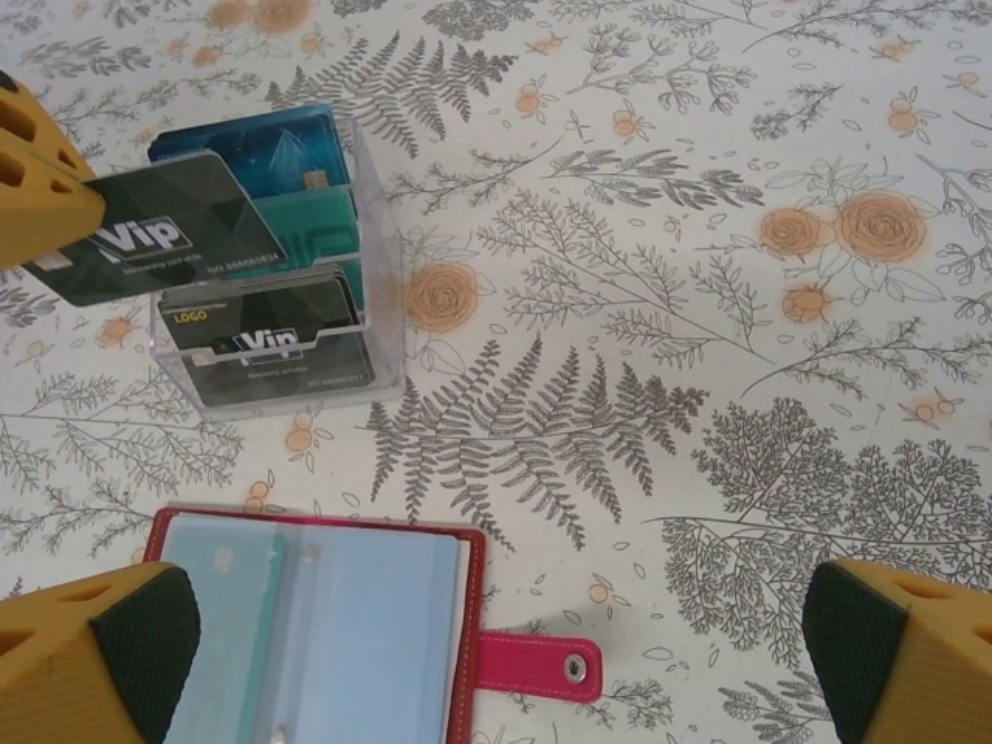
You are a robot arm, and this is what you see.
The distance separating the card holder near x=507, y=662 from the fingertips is 17.0 cm.
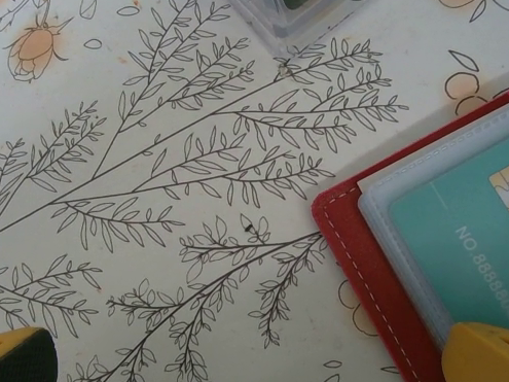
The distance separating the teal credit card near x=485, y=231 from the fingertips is 6.2 cm.
